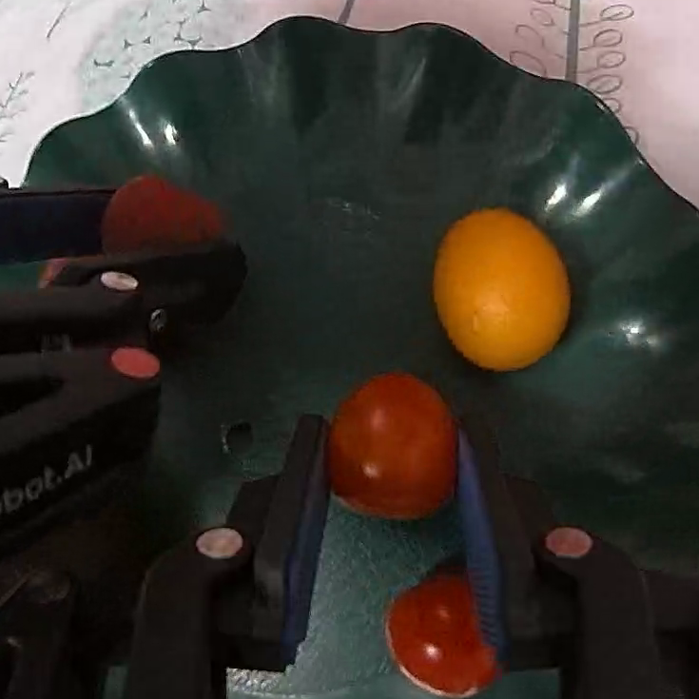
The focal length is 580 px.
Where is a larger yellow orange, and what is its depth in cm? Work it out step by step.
Position in the image: (501, 281)
Edge pixels: (464, 216), (536, 359)
Size in the image = √((536 − 464)² + (359 − 216)²) = 160 px
True size ≈ 3.6 cm
Depth = focal length × true size / size in the image = 580 × 3.6 / 160 = 13.1 cm
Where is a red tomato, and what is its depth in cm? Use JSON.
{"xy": [390, 431], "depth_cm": 11.0}
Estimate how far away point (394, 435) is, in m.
0.110
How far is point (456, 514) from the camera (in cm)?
12.8
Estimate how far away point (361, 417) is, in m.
0.112
